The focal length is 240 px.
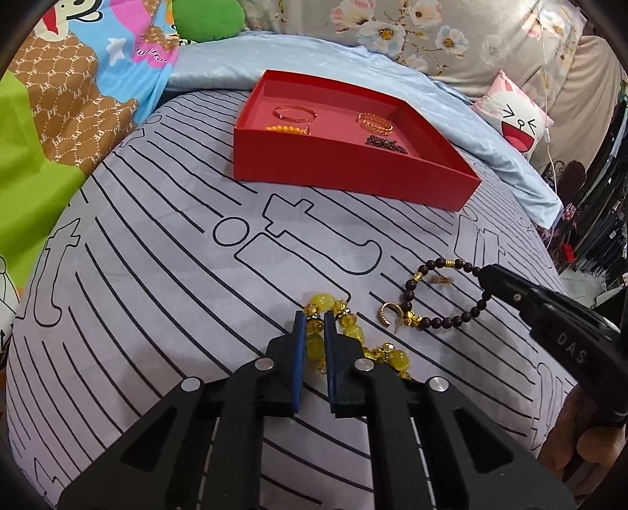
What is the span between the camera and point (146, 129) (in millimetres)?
216

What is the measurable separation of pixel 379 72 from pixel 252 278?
0.77m

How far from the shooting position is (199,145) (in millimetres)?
211

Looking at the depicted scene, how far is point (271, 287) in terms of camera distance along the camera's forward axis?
143mm

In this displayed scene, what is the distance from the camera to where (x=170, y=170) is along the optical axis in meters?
0.18

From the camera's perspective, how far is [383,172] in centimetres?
19.1

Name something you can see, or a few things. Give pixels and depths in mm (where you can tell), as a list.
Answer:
- small gold horseshoe ring [388, 311]
- red tray [353, 172]: 191 mm
- yellow bead bracelet [349, 333]

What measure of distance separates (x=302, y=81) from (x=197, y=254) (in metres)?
0.32

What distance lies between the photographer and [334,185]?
0.20 meters

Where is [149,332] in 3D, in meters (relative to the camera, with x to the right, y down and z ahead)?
(-0.092, 0.043, 0.107)

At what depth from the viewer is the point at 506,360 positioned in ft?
0.47

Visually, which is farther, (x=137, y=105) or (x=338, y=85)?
(x=338, y=85)

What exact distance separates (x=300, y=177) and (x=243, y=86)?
0.26m

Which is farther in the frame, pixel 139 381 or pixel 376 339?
pixel 376 339

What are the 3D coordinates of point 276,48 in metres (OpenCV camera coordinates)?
(-0.109, -0.589, 0.495)

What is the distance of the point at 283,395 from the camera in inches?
2.51

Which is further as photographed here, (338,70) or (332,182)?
(338,70)

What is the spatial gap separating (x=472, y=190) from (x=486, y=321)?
0.14 metres
